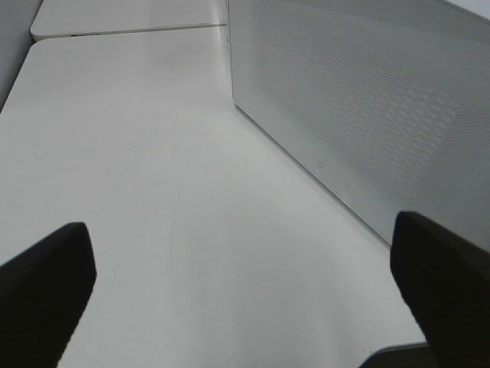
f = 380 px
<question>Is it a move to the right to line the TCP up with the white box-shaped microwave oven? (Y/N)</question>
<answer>Y.</answer>
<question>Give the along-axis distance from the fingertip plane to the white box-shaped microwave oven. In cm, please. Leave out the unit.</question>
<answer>21.8</answer>
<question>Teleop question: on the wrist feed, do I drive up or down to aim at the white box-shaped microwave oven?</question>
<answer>up</answer>
